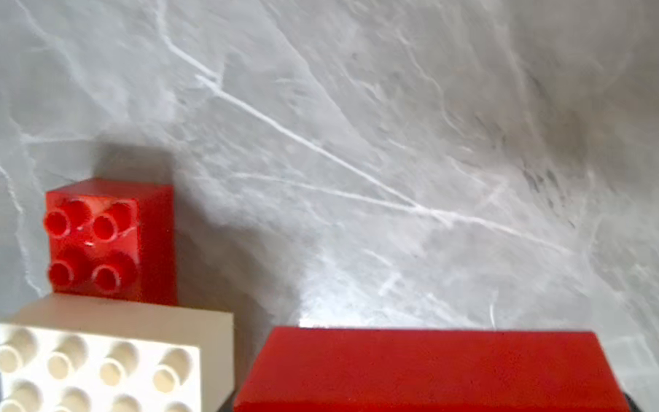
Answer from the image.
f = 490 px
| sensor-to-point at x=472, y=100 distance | 0.151 metres |
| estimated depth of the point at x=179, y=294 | 0.202 metres |
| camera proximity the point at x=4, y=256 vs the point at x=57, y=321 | the point at x=57, y=321 |
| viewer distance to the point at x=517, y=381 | 0.083 metres |
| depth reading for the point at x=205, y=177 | 0.186 metres |
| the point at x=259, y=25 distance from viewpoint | 0.166 metres |
